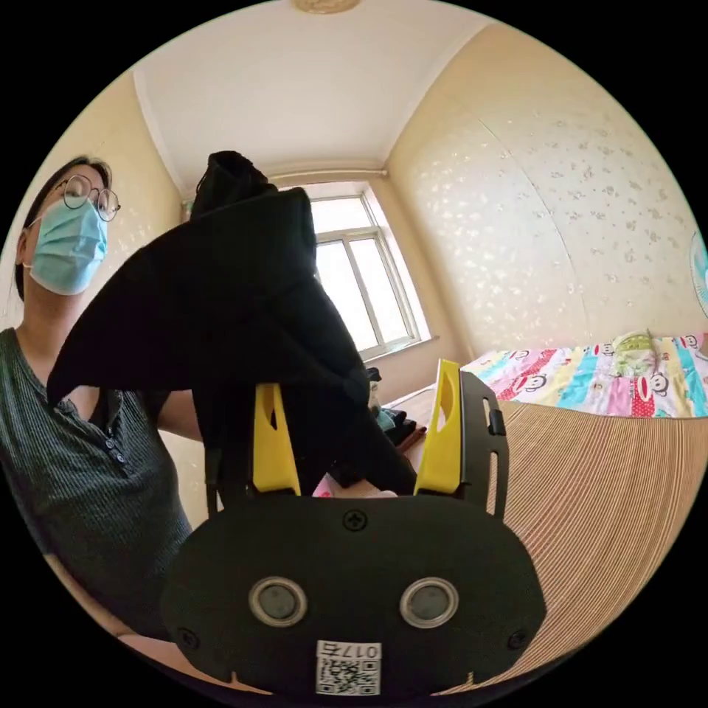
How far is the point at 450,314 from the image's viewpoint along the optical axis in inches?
85.56

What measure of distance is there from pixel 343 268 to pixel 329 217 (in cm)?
77.1

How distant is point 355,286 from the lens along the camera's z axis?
7.380 ft

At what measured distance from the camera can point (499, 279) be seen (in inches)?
56.74

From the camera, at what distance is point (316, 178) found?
6.341ft

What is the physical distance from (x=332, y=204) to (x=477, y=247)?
6.222 ft

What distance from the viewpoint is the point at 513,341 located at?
1.489 m

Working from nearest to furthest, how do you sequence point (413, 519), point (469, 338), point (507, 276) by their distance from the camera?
point (413, 519)
point (507, 276)
point (469, 338)

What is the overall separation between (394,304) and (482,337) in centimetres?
105.0

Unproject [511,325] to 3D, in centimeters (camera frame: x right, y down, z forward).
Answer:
(135.9, -31.9, 147.3)

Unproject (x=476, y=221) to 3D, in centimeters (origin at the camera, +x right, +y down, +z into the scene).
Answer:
(107.9, -124.4, 139.7)

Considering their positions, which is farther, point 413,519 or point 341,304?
point 341,304

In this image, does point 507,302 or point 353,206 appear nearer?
point 507,302

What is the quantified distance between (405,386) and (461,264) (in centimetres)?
135.7

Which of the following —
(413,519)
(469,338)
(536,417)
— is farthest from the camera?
(469,338)

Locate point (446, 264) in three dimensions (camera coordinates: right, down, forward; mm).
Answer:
(989, -1048, 1948)

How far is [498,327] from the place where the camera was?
5.269 feet

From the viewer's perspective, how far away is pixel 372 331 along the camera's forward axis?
7.406 feet

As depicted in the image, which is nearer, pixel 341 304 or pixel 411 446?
pixel 411 446

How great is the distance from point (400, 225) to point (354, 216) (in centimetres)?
63.9

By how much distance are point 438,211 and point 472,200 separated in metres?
0.471

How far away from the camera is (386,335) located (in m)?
2.308

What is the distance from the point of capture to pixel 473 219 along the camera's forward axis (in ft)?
4.613
